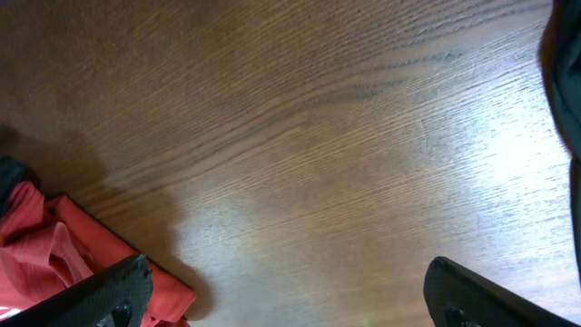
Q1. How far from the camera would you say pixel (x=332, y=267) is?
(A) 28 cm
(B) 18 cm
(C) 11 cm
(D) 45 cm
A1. (A) 28 cm

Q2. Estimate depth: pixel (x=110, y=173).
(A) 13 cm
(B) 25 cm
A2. (B) 25 cm

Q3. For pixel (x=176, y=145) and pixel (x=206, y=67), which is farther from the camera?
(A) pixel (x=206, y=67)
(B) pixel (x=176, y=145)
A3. (B) pixel (x=176, y=145)

